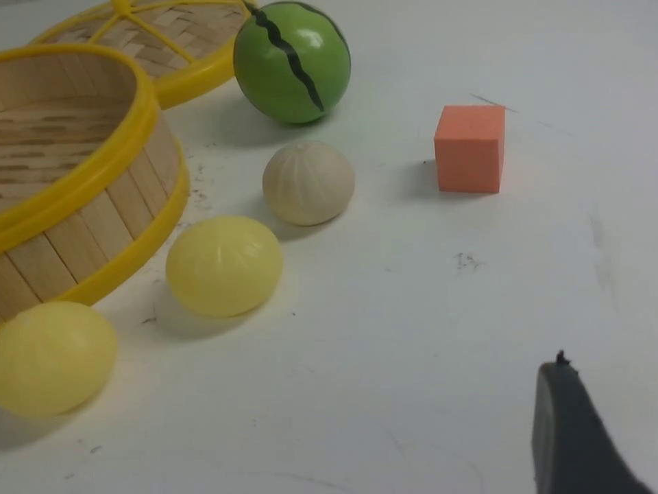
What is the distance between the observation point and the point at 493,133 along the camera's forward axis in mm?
311

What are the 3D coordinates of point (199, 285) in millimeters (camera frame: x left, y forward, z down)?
(58, 287, 17)

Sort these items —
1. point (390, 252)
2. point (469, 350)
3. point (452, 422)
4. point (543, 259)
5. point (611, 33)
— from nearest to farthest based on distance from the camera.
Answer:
point (452, 422), point (469, 350), point (543, 259), point (390, 252), point (611, 33)

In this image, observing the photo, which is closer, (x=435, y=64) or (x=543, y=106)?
(x=543, y=106)

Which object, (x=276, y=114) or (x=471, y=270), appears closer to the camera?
(x=471, y=270)

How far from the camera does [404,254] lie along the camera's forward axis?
1.019ft

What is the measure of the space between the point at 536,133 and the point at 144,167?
0.22 meters

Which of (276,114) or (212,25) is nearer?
(276,114)

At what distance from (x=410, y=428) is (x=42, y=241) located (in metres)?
0.19

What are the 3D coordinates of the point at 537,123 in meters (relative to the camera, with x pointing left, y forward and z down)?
(-0.126, 0.369, -0.075)

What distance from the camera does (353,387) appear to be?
259mm

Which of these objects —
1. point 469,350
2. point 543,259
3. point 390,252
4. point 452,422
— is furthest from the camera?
point 390,252

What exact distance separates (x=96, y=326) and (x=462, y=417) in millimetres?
162

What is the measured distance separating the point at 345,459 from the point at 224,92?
0.33 metres

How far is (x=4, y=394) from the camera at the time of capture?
265 mm

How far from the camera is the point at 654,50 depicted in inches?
15.87

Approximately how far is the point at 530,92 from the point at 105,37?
0.33 meters

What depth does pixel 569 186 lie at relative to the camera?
0.32 meters

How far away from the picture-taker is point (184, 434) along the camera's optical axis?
26.0 cm

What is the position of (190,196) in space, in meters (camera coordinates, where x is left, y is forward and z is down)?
(0.084, 0.387, -0.031)

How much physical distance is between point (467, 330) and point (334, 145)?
0.571 feet

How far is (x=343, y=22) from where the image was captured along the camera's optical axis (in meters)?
0.54

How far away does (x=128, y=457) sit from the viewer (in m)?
0.26
